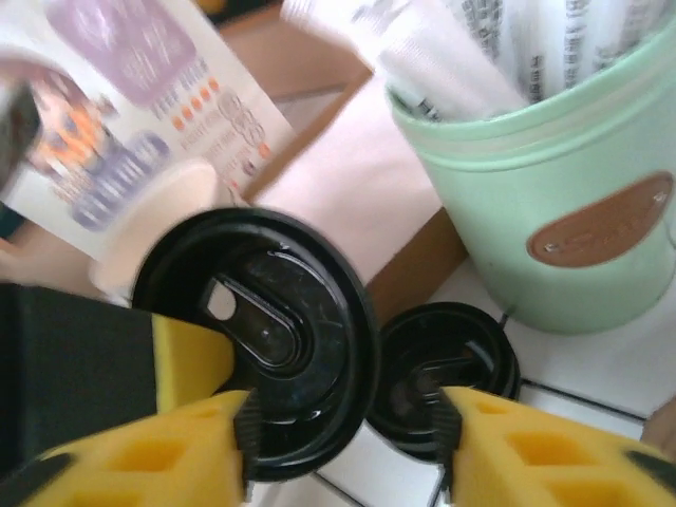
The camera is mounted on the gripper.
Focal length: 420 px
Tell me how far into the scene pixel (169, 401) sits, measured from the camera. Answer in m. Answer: about 0.120 meters
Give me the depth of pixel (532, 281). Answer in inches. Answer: about 8.2 inches
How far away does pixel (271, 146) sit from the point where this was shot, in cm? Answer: about 41.1 centimeters
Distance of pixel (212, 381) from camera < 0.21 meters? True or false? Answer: true
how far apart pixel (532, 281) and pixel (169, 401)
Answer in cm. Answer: about 17.4 centimeters
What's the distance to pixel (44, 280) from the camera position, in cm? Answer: about 57.2 centimeters
